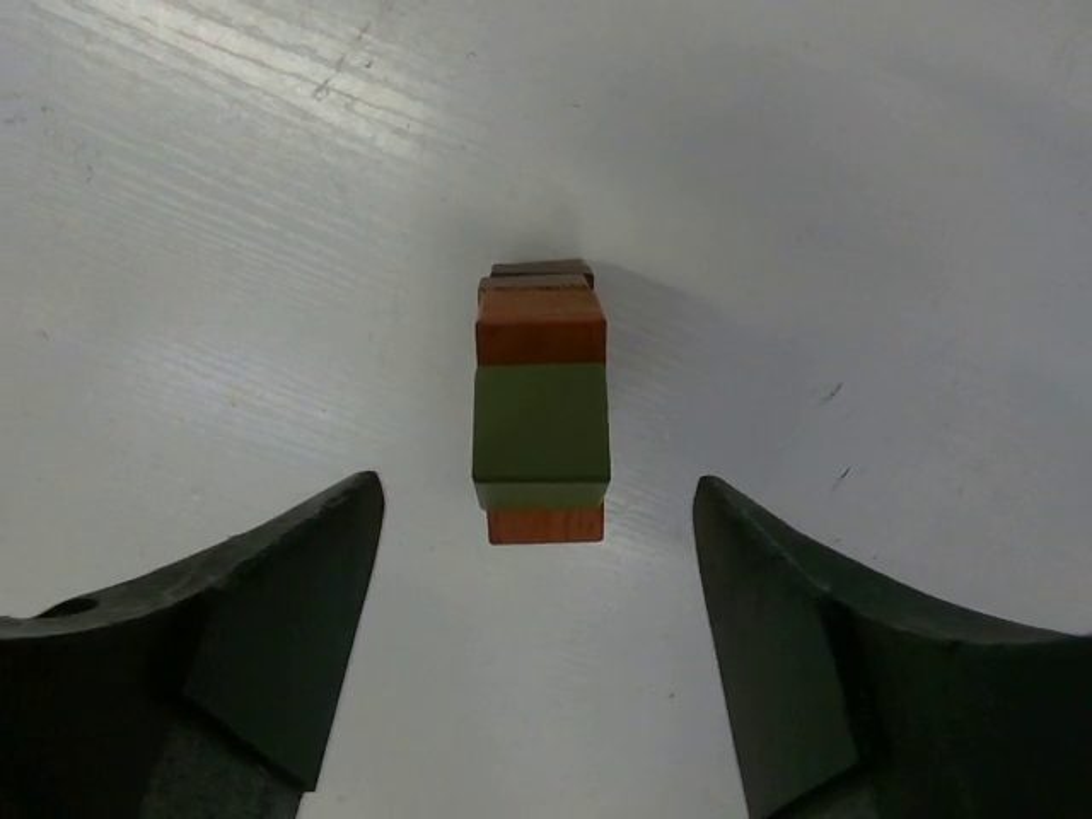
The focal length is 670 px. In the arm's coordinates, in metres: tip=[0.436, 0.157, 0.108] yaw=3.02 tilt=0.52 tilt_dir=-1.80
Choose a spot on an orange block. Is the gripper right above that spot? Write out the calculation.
Orange block: pixel (514, 528)
Spot straight below the gripper: (534, 490)
Gap right in the picture ≈ -0.005 m
Gap up in the picture ≈ -0.018 m
Picture right, in the arm's axes = (cos(yaw), sin(yaw)) = (cos(3.02), sin(3.02)) = (-0.993, 0.121)
Picture up, in the arm's axes = (-sin(yaw), cos(yaw)) = (-0.121, -0.993)
Move = gap right · picture right + gap up · picture up = -0.005 · (-0.993, 0.121) + (-0.018) · (-0.121, -0.993) = (0.007, 0.017) m
Target = tip + move = (0.436, 0.157) + (0.007, 0.017) = (0.443, 0.174) m
Length of the move = √(0.007² + 0.017²) = 0.018 m
Lined up (within 0.02 m)? 0.018 < 0.02, so yes
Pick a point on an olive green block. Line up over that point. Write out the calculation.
Olive green block: pixel (540, 413)
Spot straight below the gripper: (534, 490)
Gap right in the picture ≈ 0.001 m
Gap up in the picture ≈ 0.015 m
Picture right, in the arm's axes = (cos(yaw), sin(yaw)) = (cos(3.02), sin(3.02)) = (-0.993, 0.121)
Picture up, in the arm's axes = (-sin(yaw), cos(yaw)) = (-0.121, -0.993)
Move = gap right · picture right + gap up · picture up = 0.001 · (-0.993, 0.121) + 0.015 · (-0.121, -0.993) = (-0.003, -0.015) m
Target = tip + move = (0.436, 0.157) + (-0.003, -0.015) = (0.433, 0.142) m
Length of the move = √((-0.003)² + (-0.015)²) = 0.015 m
Lined up already (within 0.02 m)? 0.015 < 0.02, so yes
